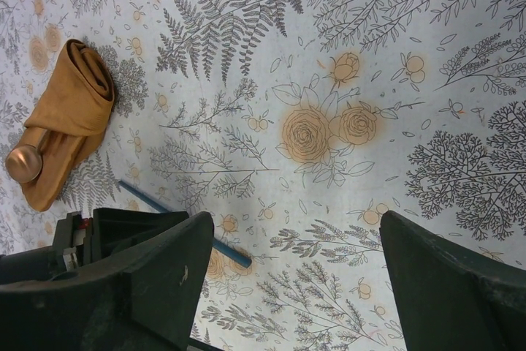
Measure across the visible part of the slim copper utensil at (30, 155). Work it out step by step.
Physical size ~ 4.1 cm
Edges: (24, 145), (40, 172)
Apparent size = sqrt((40 - 24)**2 + (172 - 145)**2) = 31 px
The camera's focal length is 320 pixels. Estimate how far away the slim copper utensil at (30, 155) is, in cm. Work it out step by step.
Distance from the camera = focal length * physical size / apparent size = 320 * 4.1 / 31 = 42.3 cm
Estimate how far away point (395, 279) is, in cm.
12.9
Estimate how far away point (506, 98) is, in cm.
17.6
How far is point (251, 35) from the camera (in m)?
0.24
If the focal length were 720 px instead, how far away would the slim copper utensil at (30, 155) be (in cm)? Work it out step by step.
Distance from the camera = focal length * physical size / apparent size = 720 * 4.1 / 31 = 95.2 cm
